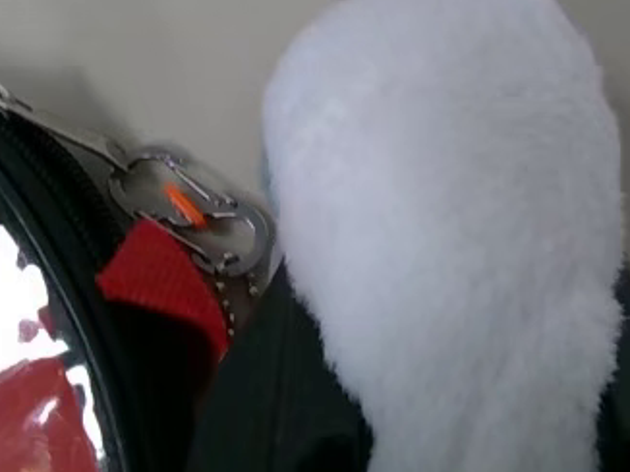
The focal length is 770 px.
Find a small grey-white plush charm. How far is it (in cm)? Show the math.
Location: (443, 130)
Opposite edges: (287, 259), (621, 244)
Apparent span = √((621 - 287)² + (259 - 244)²) = 334 px
Physical span ≈ 3.0 cm
Depth = focal length · physical span / apparent span = 770 · 3.0 / 334 = 6.9 cm
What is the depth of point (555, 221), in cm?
6.5
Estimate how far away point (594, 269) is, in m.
0.066
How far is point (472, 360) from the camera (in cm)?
6.0
